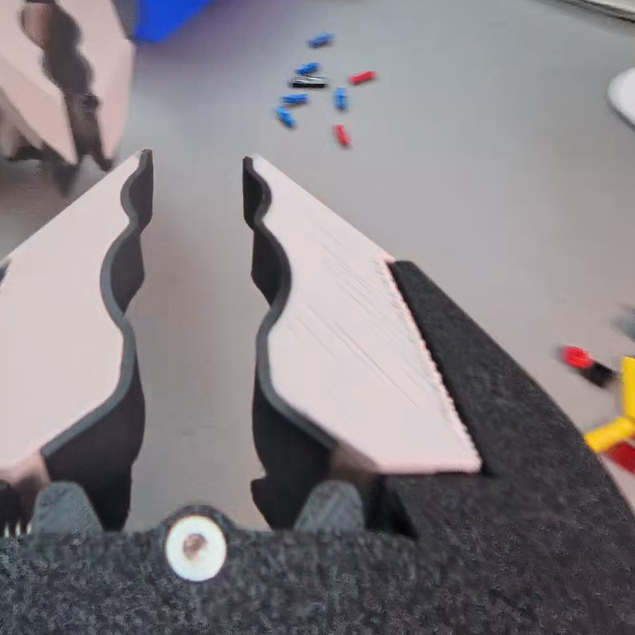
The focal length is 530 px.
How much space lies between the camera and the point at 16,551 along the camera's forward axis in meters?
0.051

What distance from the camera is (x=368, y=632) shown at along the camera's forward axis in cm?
5.5

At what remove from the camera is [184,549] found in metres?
0.057

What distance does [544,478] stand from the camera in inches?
2.94

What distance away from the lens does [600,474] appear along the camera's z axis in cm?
7.6

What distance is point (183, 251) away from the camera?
10.28 inches

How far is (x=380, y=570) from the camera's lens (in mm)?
59

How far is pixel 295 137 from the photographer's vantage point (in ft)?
0.989
